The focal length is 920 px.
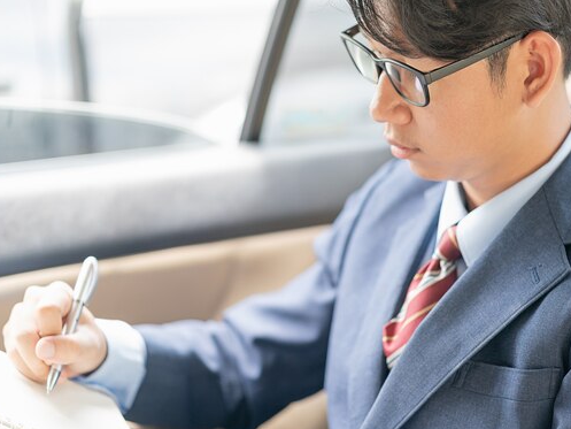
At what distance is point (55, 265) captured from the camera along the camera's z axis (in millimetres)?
1687

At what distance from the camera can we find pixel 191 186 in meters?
1.90

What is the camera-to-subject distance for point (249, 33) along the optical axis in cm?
329

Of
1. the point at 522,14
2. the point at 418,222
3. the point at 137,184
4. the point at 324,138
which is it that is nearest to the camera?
the point at 522,14

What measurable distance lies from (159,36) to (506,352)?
2186mm

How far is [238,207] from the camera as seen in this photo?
1934 mm

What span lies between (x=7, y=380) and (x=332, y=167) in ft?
3.53

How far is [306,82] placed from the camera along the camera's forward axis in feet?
10.5

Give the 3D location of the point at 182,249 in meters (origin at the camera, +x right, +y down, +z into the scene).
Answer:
(-0.21, 0.07, 1.84)

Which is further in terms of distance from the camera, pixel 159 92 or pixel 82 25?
pixel 159 92

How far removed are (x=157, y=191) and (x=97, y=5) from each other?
1100 mm

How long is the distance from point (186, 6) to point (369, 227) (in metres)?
1.81

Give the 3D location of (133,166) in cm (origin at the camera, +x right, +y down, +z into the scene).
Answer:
(-31, -10, 188)

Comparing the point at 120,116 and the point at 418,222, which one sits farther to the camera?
the point at 120,116

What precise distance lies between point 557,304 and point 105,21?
78.3 inches

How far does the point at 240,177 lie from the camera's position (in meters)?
1.97

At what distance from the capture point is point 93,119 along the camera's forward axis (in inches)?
78.6

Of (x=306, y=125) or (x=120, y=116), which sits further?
(x=306, y=125)

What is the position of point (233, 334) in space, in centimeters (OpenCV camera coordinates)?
(-9, 21, 160)

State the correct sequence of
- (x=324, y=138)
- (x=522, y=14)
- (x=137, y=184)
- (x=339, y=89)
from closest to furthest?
(x=522, y=14), (x=137, y=184), (x=324, y=138), (x=339, y=89)

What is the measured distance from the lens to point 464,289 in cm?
120

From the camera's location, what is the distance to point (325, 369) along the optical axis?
160cm

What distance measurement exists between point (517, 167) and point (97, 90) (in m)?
1.65
